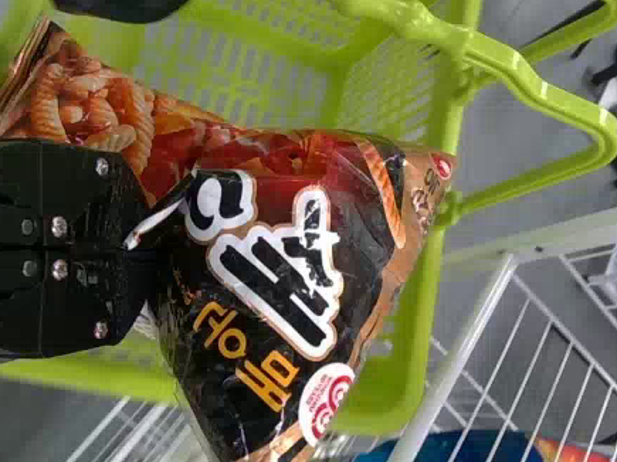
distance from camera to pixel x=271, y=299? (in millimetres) 154 millimetres, roughly.
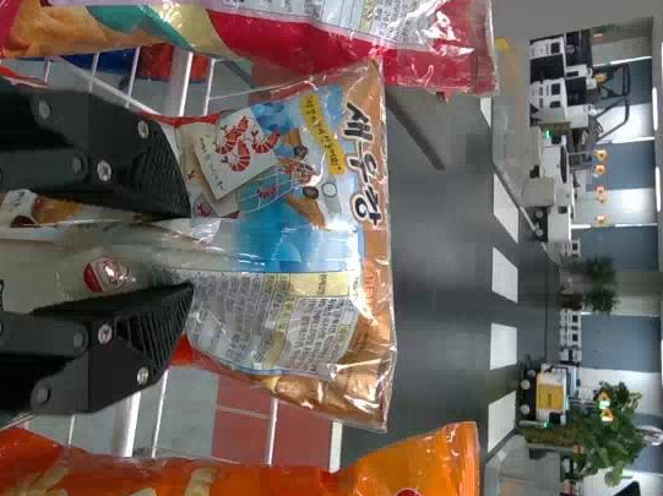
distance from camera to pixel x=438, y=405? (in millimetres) 4016 millimetres, roughly.
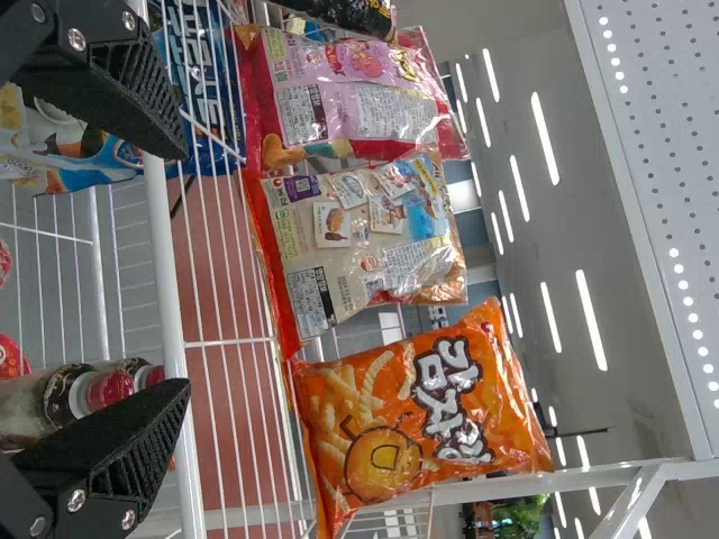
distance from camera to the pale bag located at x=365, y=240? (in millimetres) 386 millimetres, roughly.
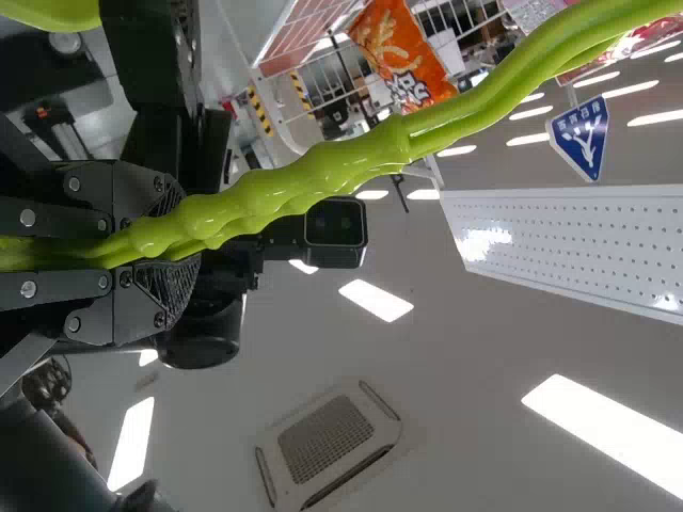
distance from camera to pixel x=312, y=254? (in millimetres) 283 millimetres, roughly.
